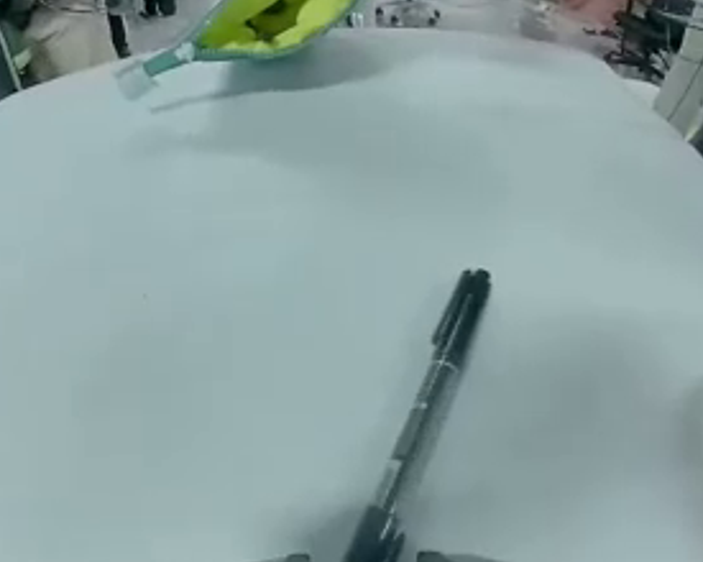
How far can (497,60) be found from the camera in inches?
13.68

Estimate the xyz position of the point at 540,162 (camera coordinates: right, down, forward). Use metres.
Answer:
(0.115, -0.077, 0.227)

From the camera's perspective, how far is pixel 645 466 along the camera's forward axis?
0.105 meters

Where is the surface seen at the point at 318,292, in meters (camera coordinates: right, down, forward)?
(-0.014, 0.004, 0.157)

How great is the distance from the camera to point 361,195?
200mm

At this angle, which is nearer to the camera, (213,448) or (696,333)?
(213,448)

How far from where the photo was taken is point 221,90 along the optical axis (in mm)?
297

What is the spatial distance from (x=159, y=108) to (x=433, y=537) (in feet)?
1.105

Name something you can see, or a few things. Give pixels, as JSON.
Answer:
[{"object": "black pen", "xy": [412, 417]}]

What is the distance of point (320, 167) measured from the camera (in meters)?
0.218

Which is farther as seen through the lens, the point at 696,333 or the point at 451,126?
the point at 451,126

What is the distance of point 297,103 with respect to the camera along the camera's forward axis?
10.81 inches

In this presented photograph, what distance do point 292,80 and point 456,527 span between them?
1.053ft

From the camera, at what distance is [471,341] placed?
0.139 metres

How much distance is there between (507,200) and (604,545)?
0.542ft

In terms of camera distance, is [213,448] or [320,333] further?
[320,333]

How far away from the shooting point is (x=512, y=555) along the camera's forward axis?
3.76 inches

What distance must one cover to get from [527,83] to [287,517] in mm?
369
